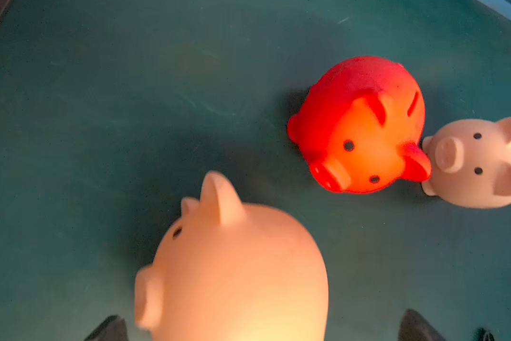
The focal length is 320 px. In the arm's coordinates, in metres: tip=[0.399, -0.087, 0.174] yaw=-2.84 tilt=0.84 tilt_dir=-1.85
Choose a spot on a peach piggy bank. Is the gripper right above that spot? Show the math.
Peach piggy bank: at (233, 284)
Where the gripper would land: (168, 255)
Error right in the image ~ 0.027 m
Error up in the image ~ -0.011 m
Image right, in the arm's axes = (cos(yaw), sin(yaw)) = (cos(-2.84), sin(-2.84)) = (-0.955, -0.297)
Image up, in the arm's axes = (-sin(yaw), cos(yaw)) = (0.297, -0.955)
Move = error right * image right + error up * image up = 0.027 * (-0.955, -0.297) + (-0.011) * (0.297, -0.955) = (-0.029, 0.002) m
Target = tip + move = (0.399, -0.087) + (-0.029, 0.002) = (0.370, -0.085) m
Length of the move = sqrt((-0.029)**2 + 0.002**2) = 0.029 m
Lined up (within 0.02 m)? 0.029 >= 0.02, so no
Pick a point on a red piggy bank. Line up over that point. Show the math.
Red piggy bank: at (357, 123)
Where the gripper would land: (168, 255)
Error right in the image ~ 0.131 m
Error up in the image ~ 0.082 m
Image right, in the arm's axes = (cos(yaw), sin(yaw)) = (cos(-2.84), sin(-2.84)) = (-0.955, -0.297)
Image up, in the arm's axes = (-sin(yaw), cos(yaw)) = (0.297, -0.955)
Move = error right * image right + error up * image up = 0.131 * (-0.955, -0.297) + 0.082 * (0.297, -0.955) = (-0.101, -0.117) m
Target = tip + move = (0.399, -0.087) + (-0.101, -0.117) = (0.298, -0.204) m
Length of the move = sqrt((-0.101)**2 + (-0.117)**2) = 0.155 m
Lined up to begin with (within 0.02 m)? 0.155 >= 0.02, so no
